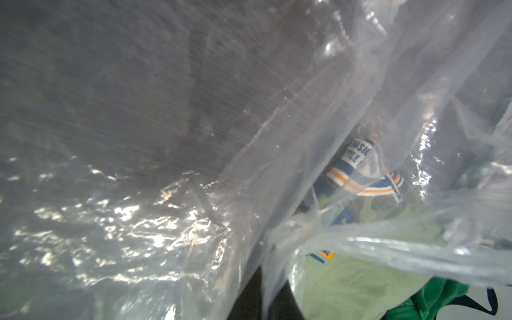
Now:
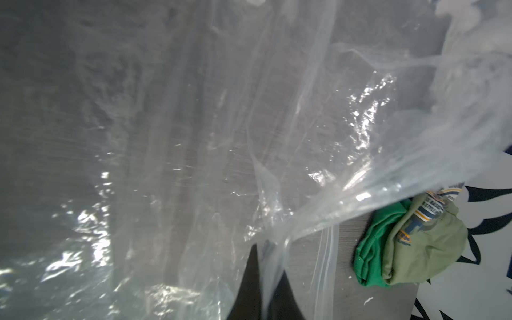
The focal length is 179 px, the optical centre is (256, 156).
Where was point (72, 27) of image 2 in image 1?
[185, 9]
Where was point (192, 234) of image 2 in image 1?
hidden
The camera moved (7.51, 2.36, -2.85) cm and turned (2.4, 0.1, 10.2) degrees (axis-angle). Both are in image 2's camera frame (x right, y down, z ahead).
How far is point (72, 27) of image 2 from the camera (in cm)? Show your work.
In image 1: (185, 9)
Lens distortion: small, but non-square pixels can throw off triangulation
Depth by eye ≈ 11.7 cm
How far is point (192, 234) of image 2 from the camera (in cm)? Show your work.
In image 1: hidden, so can't triangulate
Depth by eye ≈ 17.5 cm
